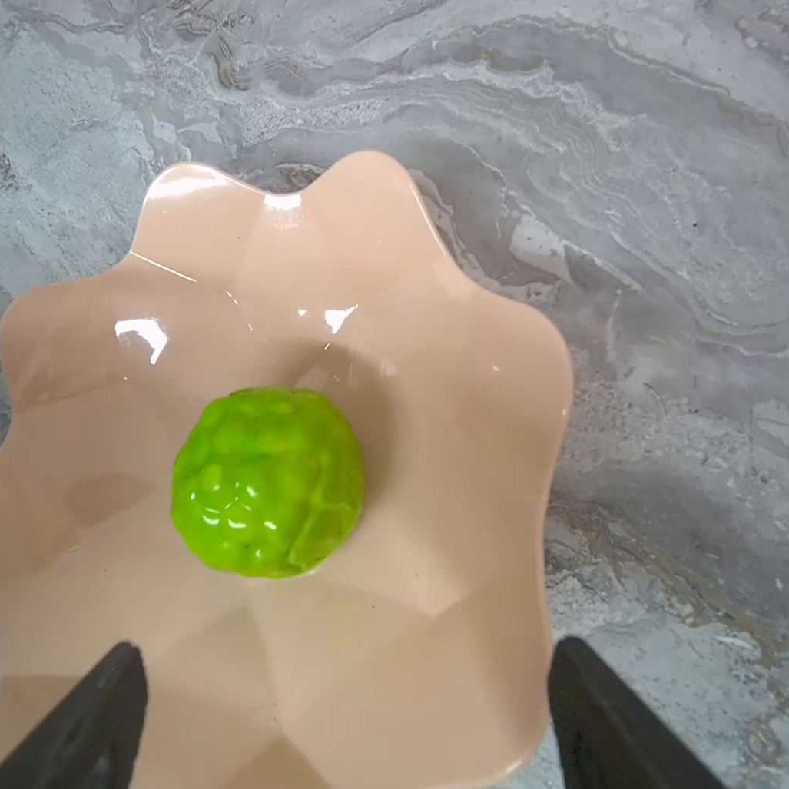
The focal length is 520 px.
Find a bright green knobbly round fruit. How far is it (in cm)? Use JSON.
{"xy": [267, 482], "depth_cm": 16.8}
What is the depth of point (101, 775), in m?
0.077
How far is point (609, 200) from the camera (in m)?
0.235
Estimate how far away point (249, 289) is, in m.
0.251
